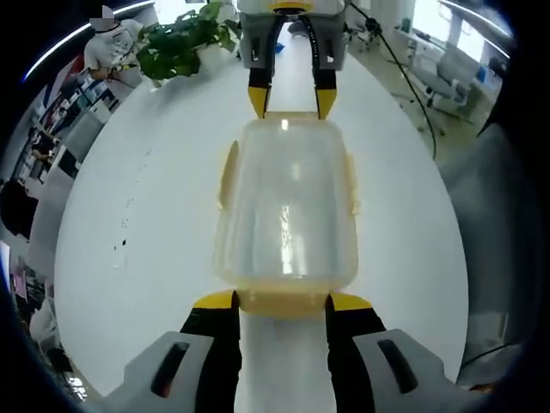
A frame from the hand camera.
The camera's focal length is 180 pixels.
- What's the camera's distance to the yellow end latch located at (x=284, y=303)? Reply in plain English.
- Relative to the camera, the yellow end latch located at (x=284, y=303) sits at a depth of 11.1 cm.
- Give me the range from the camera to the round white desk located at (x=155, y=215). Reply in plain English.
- The round white desk located at (x=155, y=215) appears at a camera distance of 25.4 cm.
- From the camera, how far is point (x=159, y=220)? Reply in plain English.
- In camera coordinates, point (x=159, y=220) has a depth of 24.9 cm.
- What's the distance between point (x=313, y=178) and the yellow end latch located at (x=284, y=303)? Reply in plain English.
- The Euclidean distance from point (x=313, y=178) to the yellow end latch located at (x=284, y=303) measures 14.8 cm.
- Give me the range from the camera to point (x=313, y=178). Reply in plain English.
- The distance from the camera to point (x=313, y=178) is 21.5 cm.
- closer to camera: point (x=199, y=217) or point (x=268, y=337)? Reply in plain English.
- Of point (x=199, y=217) and point (x=268, y=337), nearest the camera position is point (x=268, y=337).
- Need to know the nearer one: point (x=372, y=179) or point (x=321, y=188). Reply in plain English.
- Checking point (x=372, y=179) against point (x=321, y=188), the one with less depth is point (x=321, y=188).
